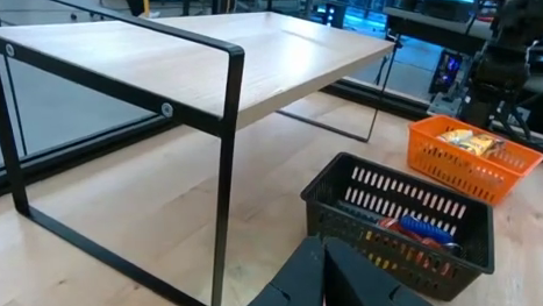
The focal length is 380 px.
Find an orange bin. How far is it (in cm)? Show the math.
Pixel: (485, 176)
Edge pixels: (409, 135), (518, 180)
Apparent span = sqrt((518 - 409)**2 + (180 - 135)**2) = 118 px
Physical span ~ 14.2 cm
Depth = focal length * physical span / apparent span = 380 * 14.2 / 118 = 45.7 cm
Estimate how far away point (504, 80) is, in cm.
62.4
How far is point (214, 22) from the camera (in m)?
0.417
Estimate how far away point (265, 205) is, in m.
0.404
